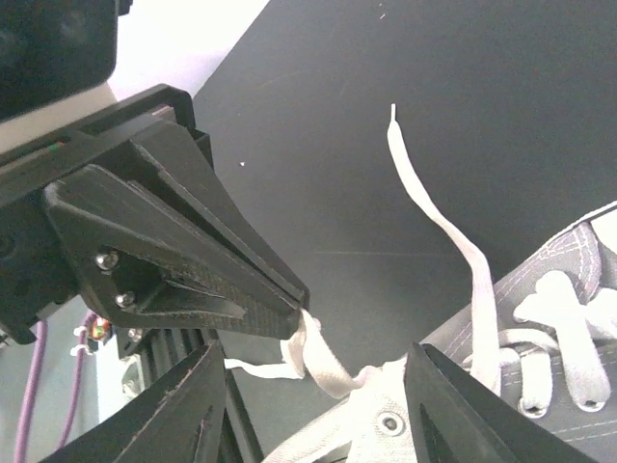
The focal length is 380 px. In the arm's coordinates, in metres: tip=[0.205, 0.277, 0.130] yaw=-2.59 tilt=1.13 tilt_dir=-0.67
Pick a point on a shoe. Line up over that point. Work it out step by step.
Shoe: pixel (534, 337)
Where the gripper would land: (342, 372)
Error right in the picture ≈ 0.042 m
Error up in the picture ≈ 0.015 m
Picture right, in the arm's axes = (cos(yaw), sin(yaw)) = (cos(-2.59), sin(-2.59)) = (-0.852, -0.524)
Picture up, in the arm's axes = (-sin(yaw), cos(yaw)) = (0.524, -0.852)
Move = error right × picture right + error up × picture up = 0.042 × (-0.852, -0.524) + 0.015 × (0.524, -0.852) = (-0.028, -0.035) m
New position = tip + move = (0.205, 0.277) + (-0.028, -0.035) = (0.177, 0.242) m
Length of the move = √((-0.028)² + (-0.035)²) = 0.045 m
Lined up before moving (within 0.02 m)? 0.045 ≥ 0.02, so no
